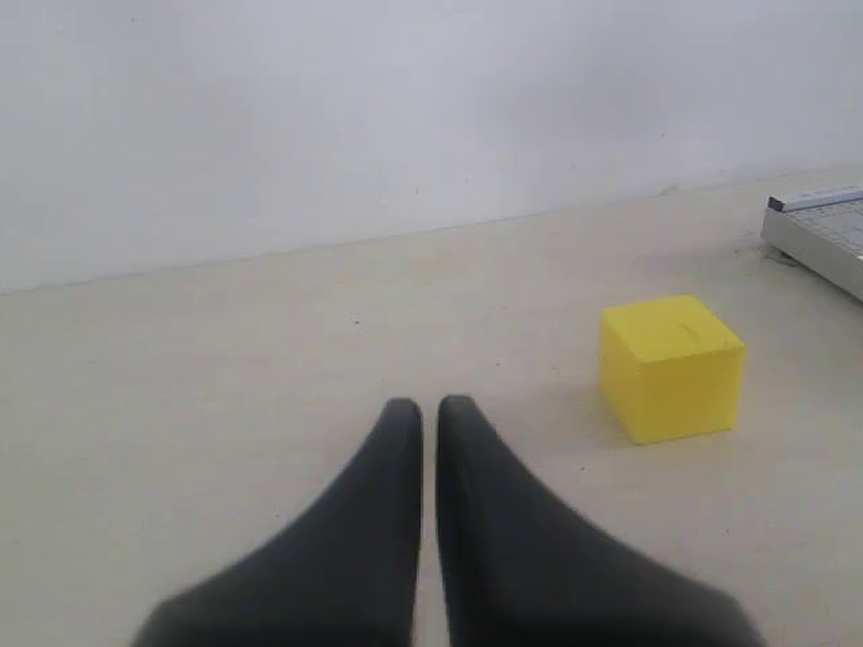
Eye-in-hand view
Does the yellow cube fit in 6 cm of space side to side? Write 1 for yes and 0 for no.
0
